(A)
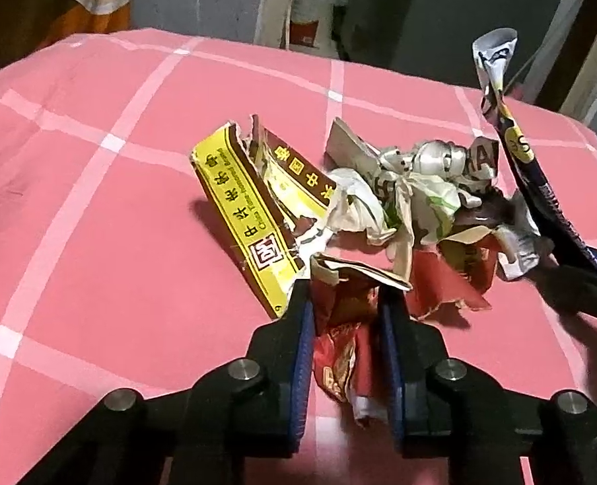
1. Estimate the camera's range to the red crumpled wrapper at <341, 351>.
4.5 in
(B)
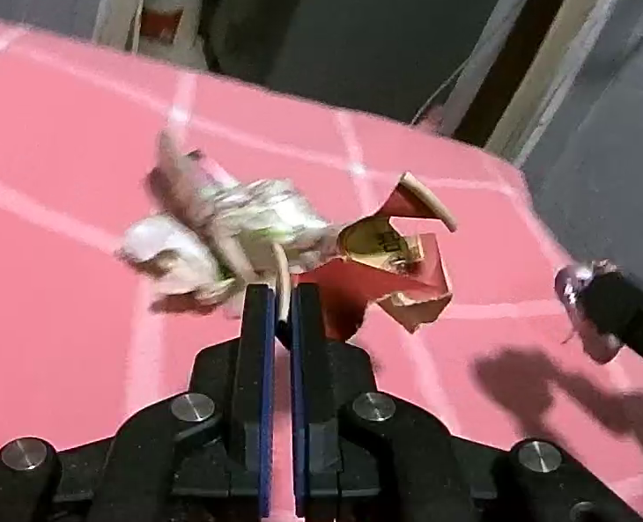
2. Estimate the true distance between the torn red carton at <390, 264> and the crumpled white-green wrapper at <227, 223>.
2.9 in
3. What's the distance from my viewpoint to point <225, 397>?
3.5 in
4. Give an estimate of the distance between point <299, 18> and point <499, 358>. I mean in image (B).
37.2 in
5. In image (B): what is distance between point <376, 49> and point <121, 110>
38.6 in
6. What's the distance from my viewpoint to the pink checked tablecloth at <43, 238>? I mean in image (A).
5.0 in
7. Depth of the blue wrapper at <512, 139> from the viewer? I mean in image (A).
5.3 in
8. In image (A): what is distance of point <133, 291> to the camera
5.1 in
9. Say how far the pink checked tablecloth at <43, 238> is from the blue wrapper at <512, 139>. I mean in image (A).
7.1 in
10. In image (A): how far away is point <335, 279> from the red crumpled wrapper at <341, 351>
1.0 in
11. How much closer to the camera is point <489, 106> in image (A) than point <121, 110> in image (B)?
4.2 in
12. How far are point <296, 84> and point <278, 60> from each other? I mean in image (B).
3.1 in
